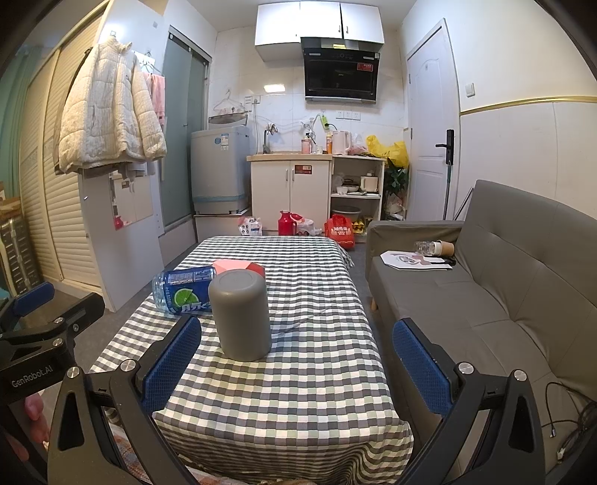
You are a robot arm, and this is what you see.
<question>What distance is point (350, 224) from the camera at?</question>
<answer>About 1.95 m</answer>
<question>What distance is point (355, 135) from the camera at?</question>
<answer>About 1.93 m</answer>
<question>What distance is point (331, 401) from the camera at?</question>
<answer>About 0.21 m</answer>
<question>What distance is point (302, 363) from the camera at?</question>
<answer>About 0.26 m</answer>
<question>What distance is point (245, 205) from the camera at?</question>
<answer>About 2.14 m</answer>
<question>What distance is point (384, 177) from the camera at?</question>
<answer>About 2.00 m</answer>
